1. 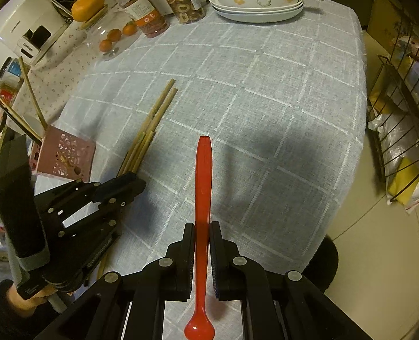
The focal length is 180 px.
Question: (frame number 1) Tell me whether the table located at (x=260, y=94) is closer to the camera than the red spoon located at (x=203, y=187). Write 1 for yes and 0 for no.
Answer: 0

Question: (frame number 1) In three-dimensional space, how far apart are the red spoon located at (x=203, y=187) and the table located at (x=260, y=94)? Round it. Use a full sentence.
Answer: The red spoon located at (x=203, y=187) and the table located at (x=260, y=94) sit about 13 centimetres from each other.

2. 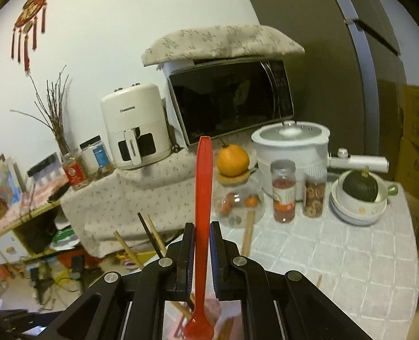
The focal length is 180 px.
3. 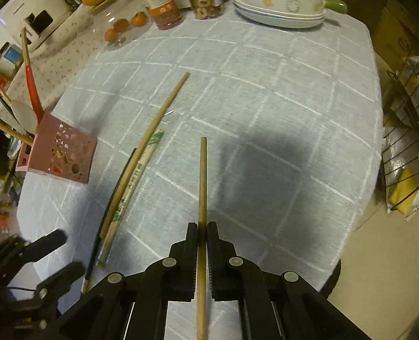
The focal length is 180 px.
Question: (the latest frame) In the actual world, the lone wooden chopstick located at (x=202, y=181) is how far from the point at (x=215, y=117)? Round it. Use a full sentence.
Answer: The distance separating the lone wooden chopstick located at (x=202, y=181) and the point at (x=215, y=117) is roughly 8 centimetres.

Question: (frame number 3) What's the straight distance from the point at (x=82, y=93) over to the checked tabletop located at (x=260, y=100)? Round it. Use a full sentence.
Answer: The actual distance between the point at (x=82, y=93) and the checked tabletop located at (x=260, y=100) is close to 34 centimetres.

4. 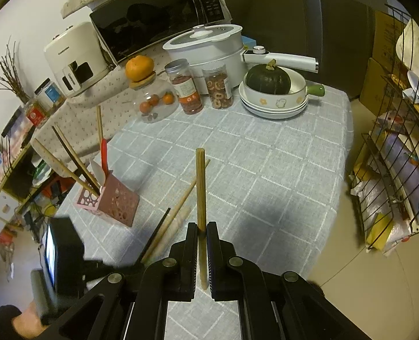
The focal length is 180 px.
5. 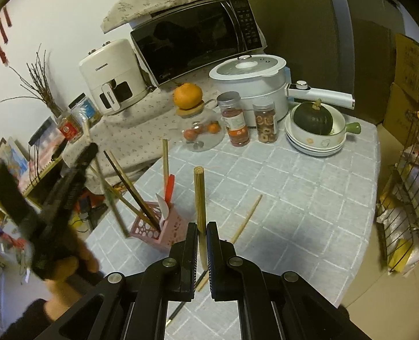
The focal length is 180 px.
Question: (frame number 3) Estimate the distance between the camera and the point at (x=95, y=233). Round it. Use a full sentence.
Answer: Judging by eye, the point at (x=95, y=233) is 19 centimetres from the camera.

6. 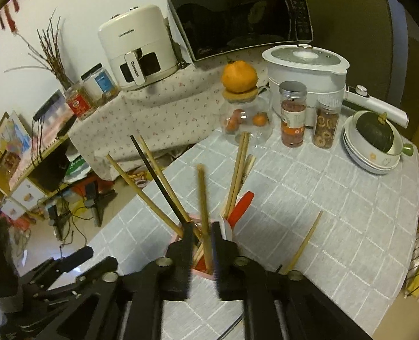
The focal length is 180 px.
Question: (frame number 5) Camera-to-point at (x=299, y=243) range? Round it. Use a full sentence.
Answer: The depth of the point at (x=299, y=243) is 28 centimetres.

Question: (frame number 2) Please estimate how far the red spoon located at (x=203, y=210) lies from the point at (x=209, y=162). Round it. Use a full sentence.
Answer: The 3D distance between the red spoon located at (x=203, y=210) and the point at (x=209, y=162) comes to 3 centimetres.

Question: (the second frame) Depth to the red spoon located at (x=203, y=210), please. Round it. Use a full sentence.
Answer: The red spoon located at (x=203, y=210) lies at roughly 12 centimetres from the camera.

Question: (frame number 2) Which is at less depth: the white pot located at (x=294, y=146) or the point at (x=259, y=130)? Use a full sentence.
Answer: Looking at the white pot located at (x=294, y=146) and the point at (x=259, y=130), the camera sits closer to the white pot located at (x=294, y=146).

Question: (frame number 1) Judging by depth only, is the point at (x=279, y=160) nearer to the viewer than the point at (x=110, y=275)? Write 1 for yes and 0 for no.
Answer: 0

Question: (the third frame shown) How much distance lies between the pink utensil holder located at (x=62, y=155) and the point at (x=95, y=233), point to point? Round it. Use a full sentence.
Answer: A straight line from the pink utensil holder located at (x=62, y=155) to the point at (x=95, y=233) would be 11 centimetres long.

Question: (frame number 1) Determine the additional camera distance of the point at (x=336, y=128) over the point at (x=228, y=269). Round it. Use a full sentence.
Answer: Compared with the point at (x=228, y=269), the point at (x=336, y=128) is farther from the lens by 8 centimetres.

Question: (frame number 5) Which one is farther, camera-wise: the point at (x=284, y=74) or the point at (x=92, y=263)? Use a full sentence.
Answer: From the camera's viewpoint, the farther of the point at (x=284, y=74) and the point at (x=92, y=263) is the point at (x=284, y=74).

